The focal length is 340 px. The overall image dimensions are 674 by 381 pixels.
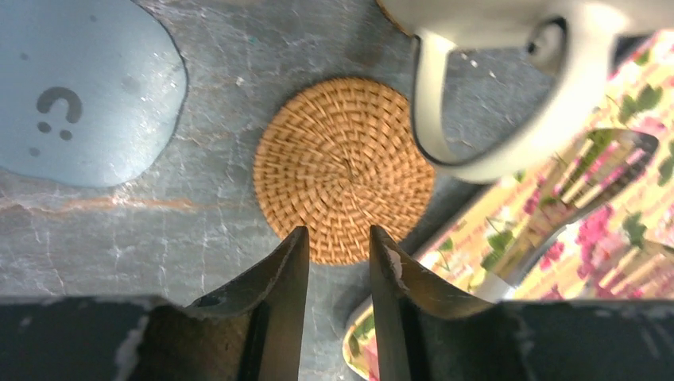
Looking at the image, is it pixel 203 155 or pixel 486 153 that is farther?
pixel 203 155

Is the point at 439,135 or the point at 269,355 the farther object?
the point at 439,135

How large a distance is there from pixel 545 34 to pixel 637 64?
0.181 metres

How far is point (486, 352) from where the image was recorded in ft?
0.122

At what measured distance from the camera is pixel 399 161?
7.23 inches

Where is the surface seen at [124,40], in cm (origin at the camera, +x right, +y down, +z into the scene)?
(-8.8, -6.1, 13.8)

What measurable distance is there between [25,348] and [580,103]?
0.108 metres

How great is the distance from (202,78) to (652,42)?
0.259m

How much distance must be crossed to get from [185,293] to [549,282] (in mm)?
241

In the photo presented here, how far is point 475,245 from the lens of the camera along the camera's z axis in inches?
8.55

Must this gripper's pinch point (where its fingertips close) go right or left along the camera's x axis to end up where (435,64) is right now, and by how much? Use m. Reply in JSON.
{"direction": "right", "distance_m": 0.042}

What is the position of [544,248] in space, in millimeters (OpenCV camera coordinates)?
(114, 32, 193)

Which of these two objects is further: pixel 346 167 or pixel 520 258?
pixel 520 258

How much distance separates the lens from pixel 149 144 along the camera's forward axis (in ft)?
0.497

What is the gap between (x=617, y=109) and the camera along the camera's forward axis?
0.216 metres

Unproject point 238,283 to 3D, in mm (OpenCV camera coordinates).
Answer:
(-27, 24, 88)

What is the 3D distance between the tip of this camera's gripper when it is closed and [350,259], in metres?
0.050

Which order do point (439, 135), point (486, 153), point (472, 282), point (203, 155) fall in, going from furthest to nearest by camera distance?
point (472, 282) → point (203, 155) → point (439, 135) → point (486, 153)

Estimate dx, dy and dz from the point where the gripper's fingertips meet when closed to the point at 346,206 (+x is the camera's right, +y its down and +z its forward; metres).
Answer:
(0.004, -0.011, 0.034)

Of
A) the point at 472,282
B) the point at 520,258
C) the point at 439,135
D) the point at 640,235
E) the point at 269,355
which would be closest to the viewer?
the point at 269,355

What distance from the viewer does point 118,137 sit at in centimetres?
14.7

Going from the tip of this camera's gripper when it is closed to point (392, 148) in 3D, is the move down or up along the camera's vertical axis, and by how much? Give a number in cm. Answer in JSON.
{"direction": "up", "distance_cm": 4.1}

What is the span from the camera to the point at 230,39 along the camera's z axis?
148 millimetres

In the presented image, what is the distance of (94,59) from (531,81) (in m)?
0.217

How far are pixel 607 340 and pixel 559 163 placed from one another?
0.710 feet

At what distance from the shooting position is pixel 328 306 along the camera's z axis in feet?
0.673

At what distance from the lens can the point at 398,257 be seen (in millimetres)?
106
